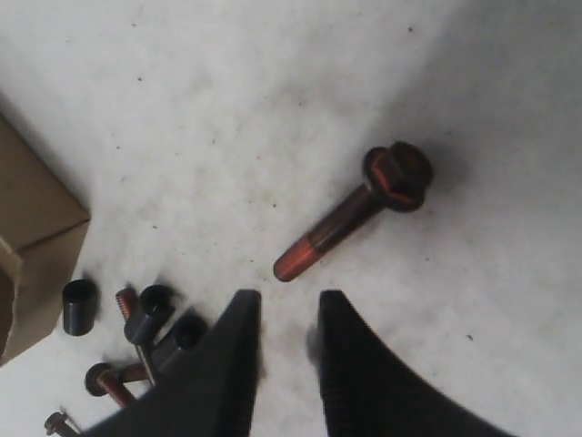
I want the depth gap: how far behind the lone bolt at (353, 214) is the spot at (296, 262)? (in mm) Answer: 24 millimetres
Report the depth value at the spot at (214, 195). (in mm) Answer: 181 millimetres
Estimate the camera's range to the spot at (202, 135). (in mm) Answer: 172 millimetres
What's the depth to the spot at (270, 16)? (in mm) Answer: 137 millimetres
Give me the depth of the spot at (43, 121). (in mm) Answer: 231 millimetres
What's the camera depth reading for the spot at (284, 260)? (in mm) Answer: 167 millimetres
Give me the depth of the spot at (374, 141). (in mm) Answer: 133 millimetres
